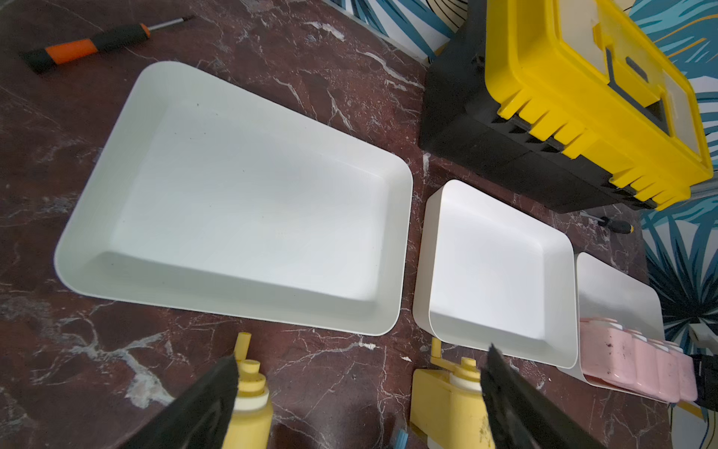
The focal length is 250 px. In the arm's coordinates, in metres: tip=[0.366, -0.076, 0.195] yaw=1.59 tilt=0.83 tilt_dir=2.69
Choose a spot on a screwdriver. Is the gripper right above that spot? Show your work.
Screwdriver: pixel (128, 34)
Where the gripper would land: (287, 325)
Gap right in the picture ≈ -0.155 m
Gap up in the picture ≈ 0.244 m
Picture right, in the arm's axes = (cos(yaw), sin(yaw)) = (cos(1.59), sin(1.59)) = (-0.019, 1.000)
Picture up, in the arm's axes = (-sin(yaw), cos(yaw)) = (-1.000, -0.019)
Move = gap right · picture right + gap up · picture up = -0.155 · (-0.019, 1.000) + 0.244 · (-1.000, -0.019) = (-0.241, -0.160) m
New position = tip + move = (0.366, -0.076) + (-0.241, -0.160) = (0.125, -0.236) m
Length of the move = √((-0.241)² + (-0.160)²) = 0.289 m
Lined up (within 0.02 m)? 0.289 ≥ 0.02, so no
